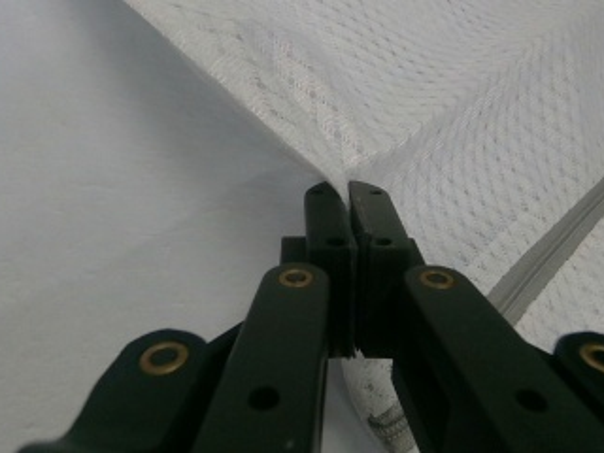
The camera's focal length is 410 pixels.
1. What distance is pixel 27,184 from the camera at?
108 mm
2. What's the length of the vector from pixel 465,287 to pixel 595,297?
121 mm
3. Range to pixel 121,204?
112 mm
4. Who's closer to the camera, pixel 233,259 or pixel 465,287?
pixel 465,287
5. Estimate the camera's range to pixel 595,297.
157 mm
6. Pixel 353,293 or pixel 187,389, which one's closer?
pixel 187,389
7. Next, the distance between pixel 121,204 and pixel 27,184.
23 mm
